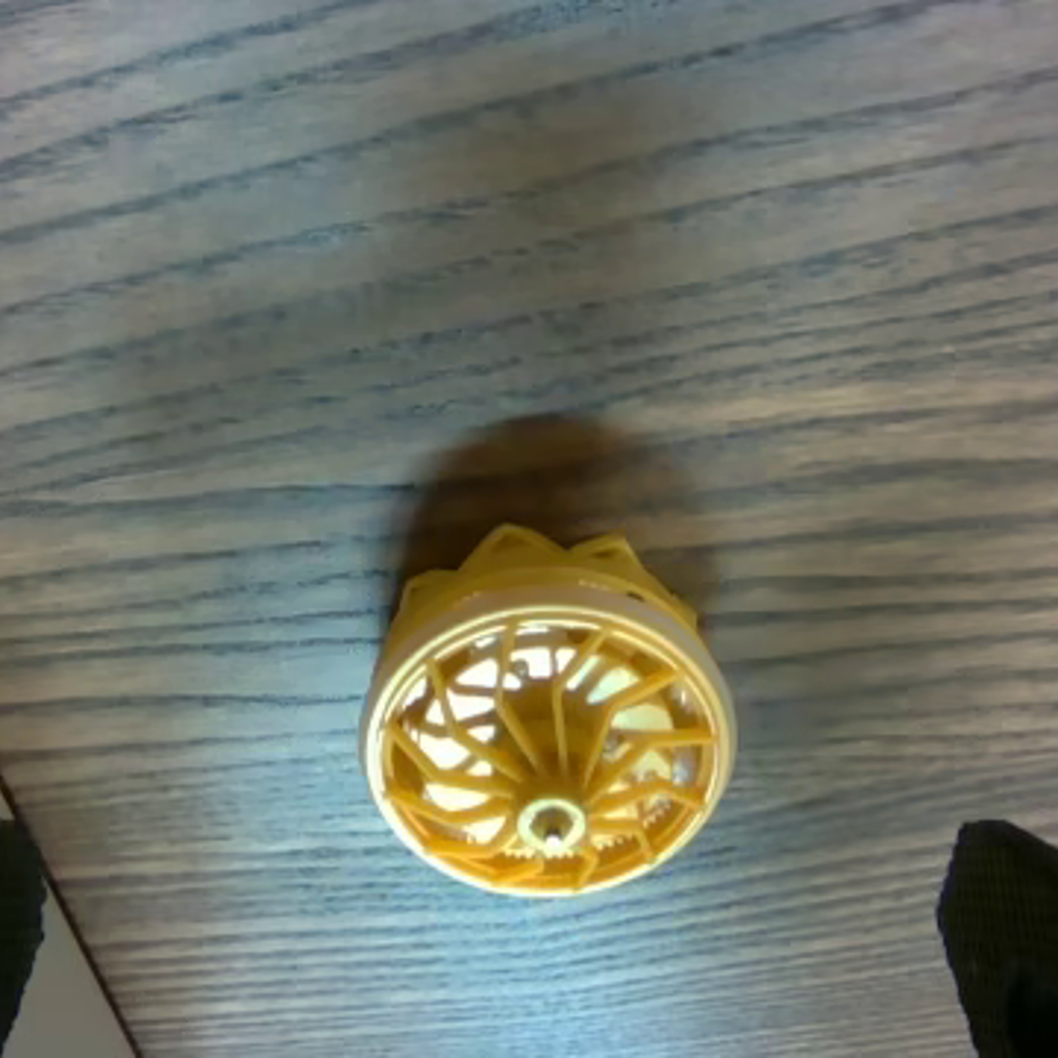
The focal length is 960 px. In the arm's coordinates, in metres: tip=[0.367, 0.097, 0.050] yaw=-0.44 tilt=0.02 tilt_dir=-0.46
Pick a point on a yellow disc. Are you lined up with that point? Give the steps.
Yellow disc: pixel (548, 724)
Where the gripper would land: (470, 688)
Error right in the picture ≈ 0.011 m
Error up in the picture ≈ -0.004 m
Picture right, in the arm's axes = (cos(yaw), sin(yaw)) = (cos(-0.44), sin(-0.44)) = (0.905, -0.426)
Picture up, in the arm's axes = (-sin(yaw), cos(yaw)) = (0.426, 0.905)
Move = error right · picture right + error up · picture up = 0.011 · (0.905, -0.426) + (-0.004) · (0.426, 0.905) = (0.008, -0.008) m
New position = tip + move = (0.367, 0.097) + (0.008, -0.008) = (0.375, 0.089) m
Distance to move = √(0.008² + (-0.008)²) = 0.011 m
Lined up (within 0.02 m)? 0.011 < 0.02, so yes
